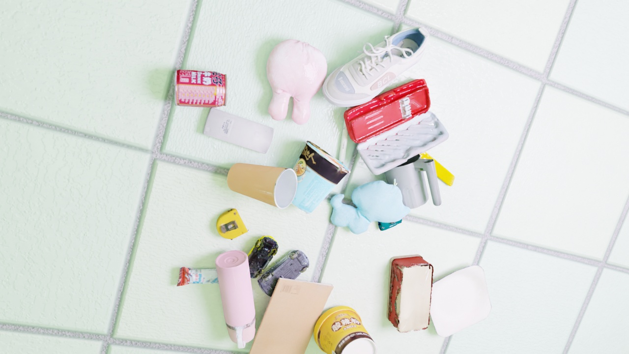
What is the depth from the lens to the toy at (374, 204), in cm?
96.7
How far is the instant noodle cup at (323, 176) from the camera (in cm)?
91.8
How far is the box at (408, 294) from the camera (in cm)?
105.4
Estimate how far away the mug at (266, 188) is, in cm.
87.4
